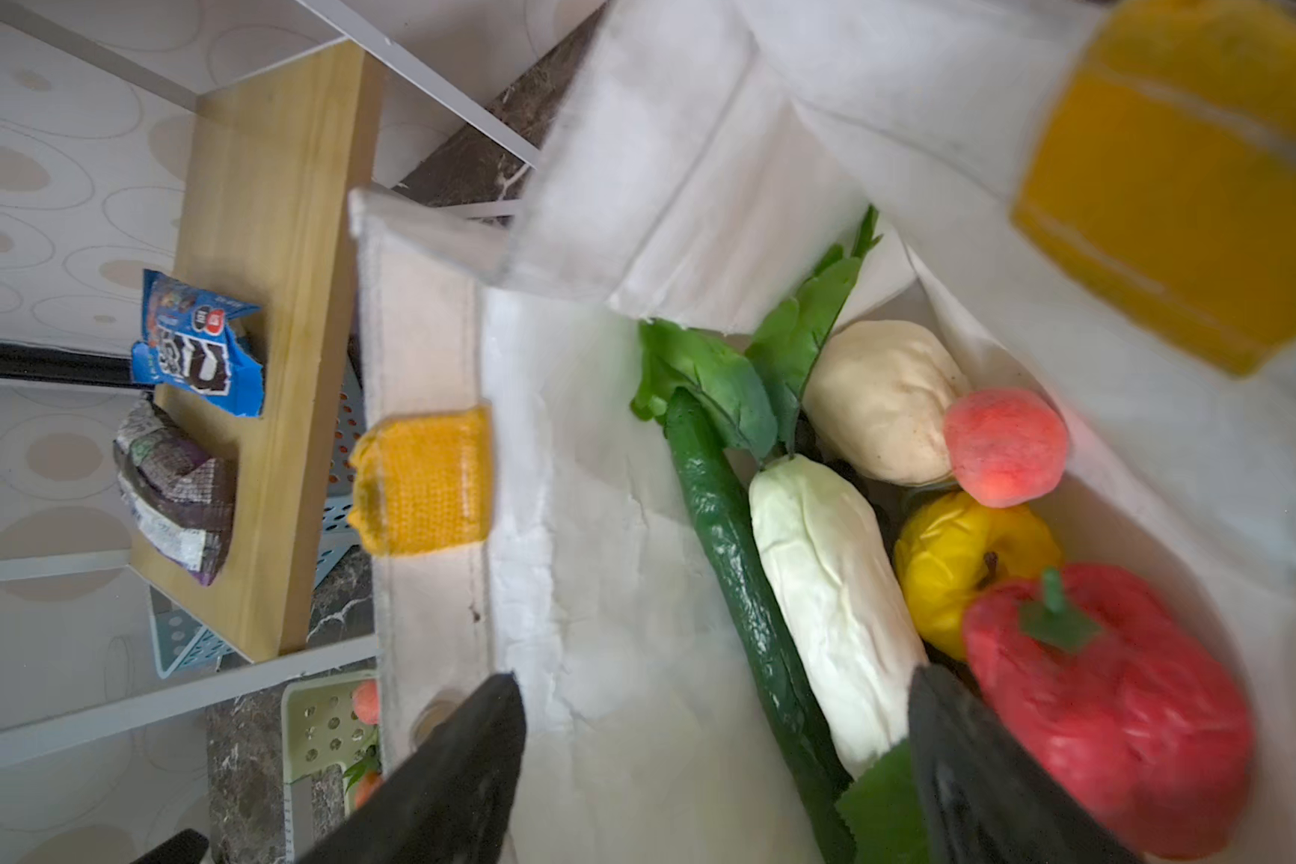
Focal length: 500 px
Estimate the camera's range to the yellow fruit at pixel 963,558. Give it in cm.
Roughly 19.0 centimeters
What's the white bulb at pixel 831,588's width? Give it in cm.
Roughly 4.3 centimeters
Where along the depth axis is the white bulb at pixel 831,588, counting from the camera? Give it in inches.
Roughly 6.9 inches
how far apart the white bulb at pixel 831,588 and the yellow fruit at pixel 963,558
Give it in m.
Roughly 0.056 meters
